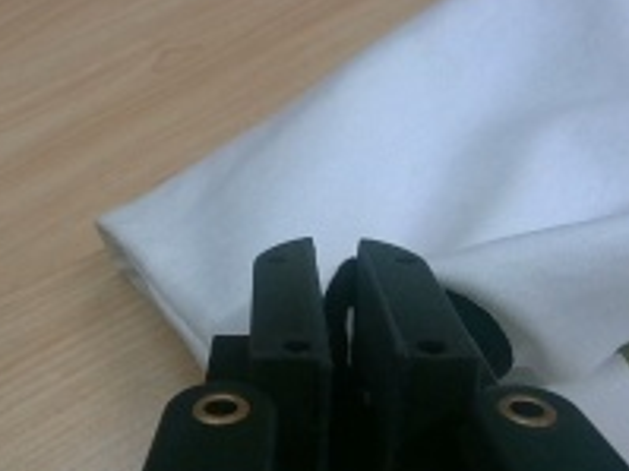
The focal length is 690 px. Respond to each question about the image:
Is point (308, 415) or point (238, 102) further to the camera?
point (238, 102)

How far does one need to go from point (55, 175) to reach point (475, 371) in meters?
0.169

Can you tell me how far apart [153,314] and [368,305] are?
3.69 inches

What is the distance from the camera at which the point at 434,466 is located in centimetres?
7.7

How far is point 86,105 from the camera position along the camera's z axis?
0.231 meters

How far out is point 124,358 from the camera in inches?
6.41

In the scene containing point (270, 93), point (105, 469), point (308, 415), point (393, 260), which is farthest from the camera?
point (270, 93)

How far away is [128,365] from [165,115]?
0.096 meters

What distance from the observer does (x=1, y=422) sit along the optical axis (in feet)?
0.500

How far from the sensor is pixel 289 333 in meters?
0.081

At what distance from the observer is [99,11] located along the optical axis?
0.273m

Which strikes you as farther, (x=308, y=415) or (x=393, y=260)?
(x=393, y=260)

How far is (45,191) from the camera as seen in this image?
0.204 meters

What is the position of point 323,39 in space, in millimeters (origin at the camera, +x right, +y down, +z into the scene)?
(3, -71, 250)

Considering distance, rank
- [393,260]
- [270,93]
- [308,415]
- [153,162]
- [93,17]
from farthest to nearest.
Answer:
1. [93,17]
2. [270,93]
3. [153,162]
4. [393,260]
5. [308,415]

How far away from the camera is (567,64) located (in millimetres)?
183

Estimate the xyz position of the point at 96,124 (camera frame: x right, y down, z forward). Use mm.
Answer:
(-73, -37, 224)

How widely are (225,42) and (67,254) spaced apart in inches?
4.25

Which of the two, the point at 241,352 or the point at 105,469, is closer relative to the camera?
the point at 241,352

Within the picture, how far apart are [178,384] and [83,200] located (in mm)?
72

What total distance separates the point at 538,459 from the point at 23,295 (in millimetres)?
149

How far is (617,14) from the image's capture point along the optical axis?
0.612ft

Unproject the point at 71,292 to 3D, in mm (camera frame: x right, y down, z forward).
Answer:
(-65, 15, 177)
